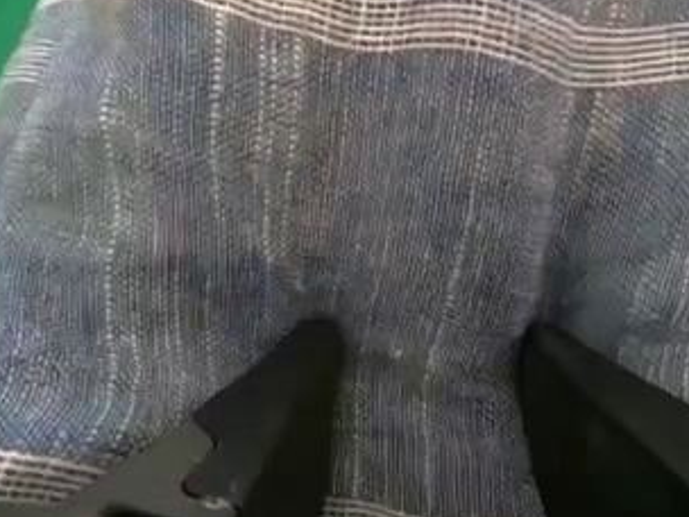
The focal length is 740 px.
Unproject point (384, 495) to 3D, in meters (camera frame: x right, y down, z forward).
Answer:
(0.006, 0.033, 0.104)

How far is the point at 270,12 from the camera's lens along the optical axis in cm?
10.0

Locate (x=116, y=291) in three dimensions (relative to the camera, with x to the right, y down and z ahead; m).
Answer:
(-0.031, 0.004, 0.100)

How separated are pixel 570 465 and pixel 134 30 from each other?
79mm

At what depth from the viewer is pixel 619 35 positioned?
10.9 centimetres

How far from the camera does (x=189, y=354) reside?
4.03 inches

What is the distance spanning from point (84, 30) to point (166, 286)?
37 millimetres

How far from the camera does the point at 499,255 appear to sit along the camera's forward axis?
106mm

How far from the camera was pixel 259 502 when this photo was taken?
0.064 meters

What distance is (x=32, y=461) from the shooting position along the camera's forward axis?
0.299ft

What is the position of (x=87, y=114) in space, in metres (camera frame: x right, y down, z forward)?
(-0.035, -0.020, 0.100)

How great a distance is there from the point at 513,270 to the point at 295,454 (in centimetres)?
4.5

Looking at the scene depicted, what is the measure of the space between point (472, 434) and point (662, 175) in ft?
0.158

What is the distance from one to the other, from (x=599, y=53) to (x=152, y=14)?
0.213 ft

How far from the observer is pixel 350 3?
10.1 cm

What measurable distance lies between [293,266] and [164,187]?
0.84 inches

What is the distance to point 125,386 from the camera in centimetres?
9.8

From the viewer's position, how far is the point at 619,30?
0.358 ft
